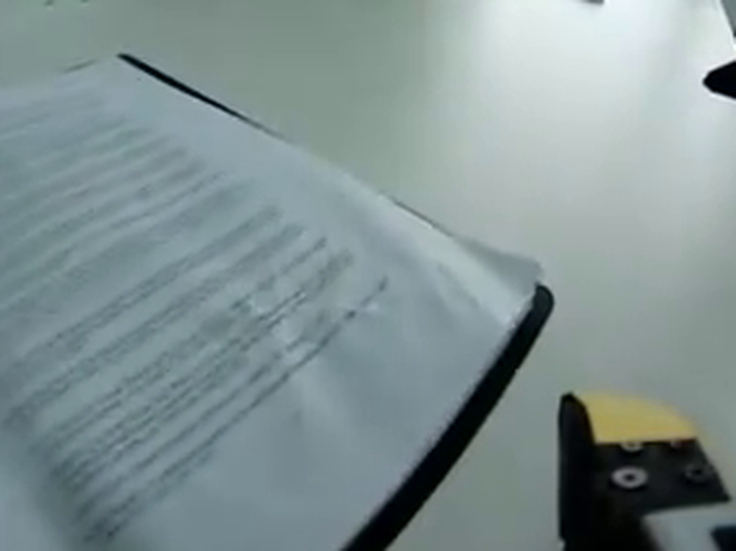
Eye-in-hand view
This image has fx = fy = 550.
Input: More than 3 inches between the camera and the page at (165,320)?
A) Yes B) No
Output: A
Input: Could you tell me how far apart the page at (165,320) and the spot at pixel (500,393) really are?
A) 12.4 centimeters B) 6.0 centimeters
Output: A
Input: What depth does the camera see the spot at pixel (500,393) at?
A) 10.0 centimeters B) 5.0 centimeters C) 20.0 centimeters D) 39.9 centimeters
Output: C
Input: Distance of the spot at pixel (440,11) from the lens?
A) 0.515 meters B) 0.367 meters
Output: A
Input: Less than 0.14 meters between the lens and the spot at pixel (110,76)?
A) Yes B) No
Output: B
